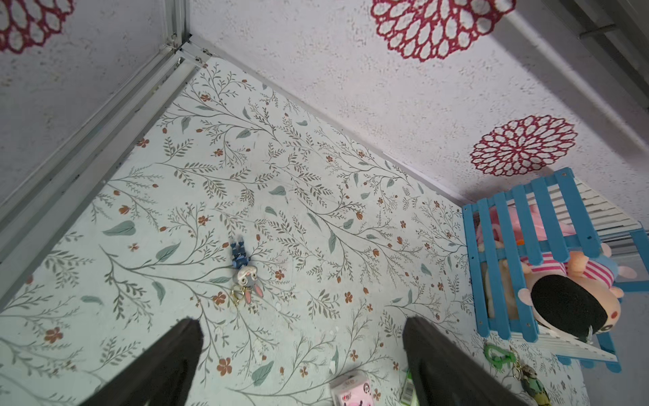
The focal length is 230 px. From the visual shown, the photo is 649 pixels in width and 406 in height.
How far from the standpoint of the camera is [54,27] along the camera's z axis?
0.260m

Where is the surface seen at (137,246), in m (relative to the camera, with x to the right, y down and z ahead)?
(-0.218, 0.054, 0.289)

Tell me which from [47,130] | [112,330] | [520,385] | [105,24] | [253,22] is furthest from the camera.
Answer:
[520,385]

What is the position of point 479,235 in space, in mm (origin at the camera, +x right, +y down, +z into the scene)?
(423, 80, 562)

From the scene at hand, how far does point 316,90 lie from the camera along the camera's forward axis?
0.513m

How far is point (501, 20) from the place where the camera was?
34.4 cm

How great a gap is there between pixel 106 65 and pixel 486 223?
0.807 m

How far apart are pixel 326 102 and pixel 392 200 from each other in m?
0.263

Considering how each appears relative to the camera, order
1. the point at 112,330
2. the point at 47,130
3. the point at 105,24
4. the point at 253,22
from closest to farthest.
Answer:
1. the point at 112,330
2. the point at 47,130
3. the point at 105,24
4. the point at 253,22

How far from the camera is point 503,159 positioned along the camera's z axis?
0.537 metres

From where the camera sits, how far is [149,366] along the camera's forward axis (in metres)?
0.066

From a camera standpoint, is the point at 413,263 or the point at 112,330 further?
the point at 413,263

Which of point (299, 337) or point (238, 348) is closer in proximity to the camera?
point (238, 348)

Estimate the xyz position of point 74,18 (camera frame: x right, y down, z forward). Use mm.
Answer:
(-287, -210, 277)

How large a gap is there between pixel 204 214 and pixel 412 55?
0.441m

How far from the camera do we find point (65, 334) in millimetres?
233

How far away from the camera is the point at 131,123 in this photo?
35.2cm

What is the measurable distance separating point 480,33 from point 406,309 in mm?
459

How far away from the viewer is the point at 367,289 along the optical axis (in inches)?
16.17

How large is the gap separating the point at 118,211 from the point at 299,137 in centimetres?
31.8

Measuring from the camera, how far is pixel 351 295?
0.392 m

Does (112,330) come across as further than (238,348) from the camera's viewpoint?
No

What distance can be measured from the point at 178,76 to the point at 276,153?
220 millimetres
